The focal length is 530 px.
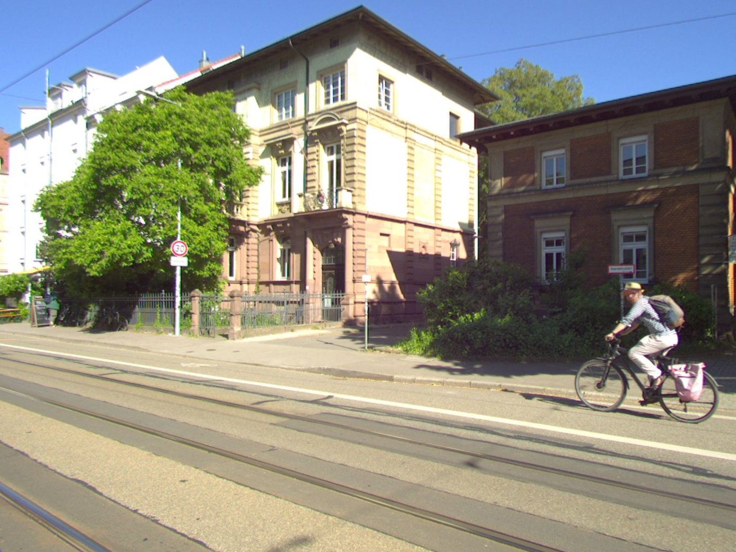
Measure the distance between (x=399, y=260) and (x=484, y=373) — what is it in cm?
1414

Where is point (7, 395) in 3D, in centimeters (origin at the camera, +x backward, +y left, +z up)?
(-889, 580, -187)

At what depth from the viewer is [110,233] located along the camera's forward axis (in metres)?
19.8

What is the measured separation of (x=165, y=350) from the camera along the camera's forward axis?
17629 mm

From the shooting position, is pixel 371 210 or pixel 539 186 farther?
pixel 371 210

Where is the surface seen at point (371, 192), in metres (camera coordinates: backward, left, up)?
(-23.71, -0.19, 3.60)

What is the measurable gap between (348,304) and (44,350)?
10866 mm

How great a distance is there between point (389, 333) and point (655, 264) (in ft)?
35.3

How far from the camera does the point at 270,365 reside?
13732mm

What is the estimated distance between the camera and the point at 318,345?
57.9ft

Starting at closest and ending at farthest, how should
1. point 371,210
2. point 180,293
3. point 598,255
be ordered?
point 598,255
point 371,210
point 180,293

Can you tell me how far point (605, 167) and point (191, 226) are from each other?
15180mm

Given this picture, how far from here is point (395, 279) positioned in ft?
81.7

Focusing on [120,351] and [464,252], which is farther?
[464,252]

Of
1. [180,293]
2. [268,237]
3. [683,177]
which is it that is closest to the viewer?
[683,177]

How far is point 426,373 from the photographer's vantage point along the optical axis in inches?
450

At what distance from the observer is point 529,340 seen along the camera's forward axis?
1200cm

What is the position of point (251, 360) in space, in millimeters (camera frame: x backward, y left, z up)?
(-14842, 3214, -2281)

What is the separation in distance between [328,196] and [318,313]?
17.3 ft

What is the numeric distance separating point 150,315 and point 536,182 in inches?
771

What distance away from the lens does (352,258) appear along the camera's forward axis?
22.7 meters

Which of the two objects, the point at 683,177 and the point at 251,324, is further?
the point at 251,324

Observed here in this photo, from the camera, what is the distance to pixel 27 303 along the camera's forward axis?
30531 mm
